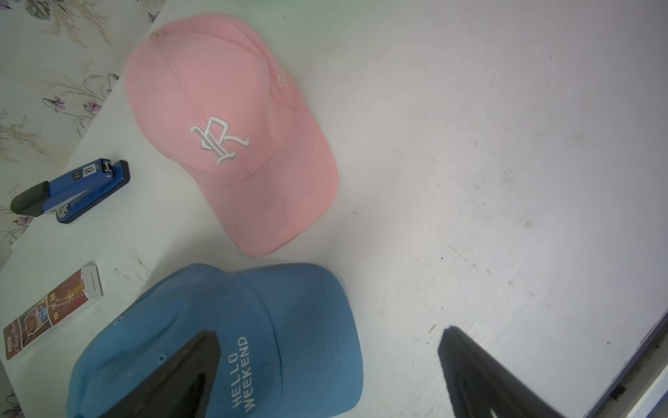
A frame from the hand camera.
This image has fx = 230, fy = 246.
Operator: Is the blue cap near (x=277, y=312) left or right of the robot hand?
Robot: left
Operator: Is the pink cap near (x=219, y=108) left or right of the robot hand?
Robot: left
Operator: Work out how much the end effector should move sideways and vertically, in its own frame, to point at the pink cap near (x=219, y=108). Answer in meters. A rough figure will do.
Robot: 0.10 m to the left; 0.07 m up
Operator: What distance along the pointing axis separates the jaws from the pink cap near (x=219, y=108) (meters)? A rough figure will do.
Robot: approx. 0.16 m
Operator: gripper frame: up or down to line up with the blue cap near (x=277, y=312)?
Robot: down
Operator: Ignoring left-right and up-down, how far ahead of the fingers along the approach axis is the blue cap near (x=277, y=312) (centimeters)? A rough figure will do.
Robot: approx. 9 cm
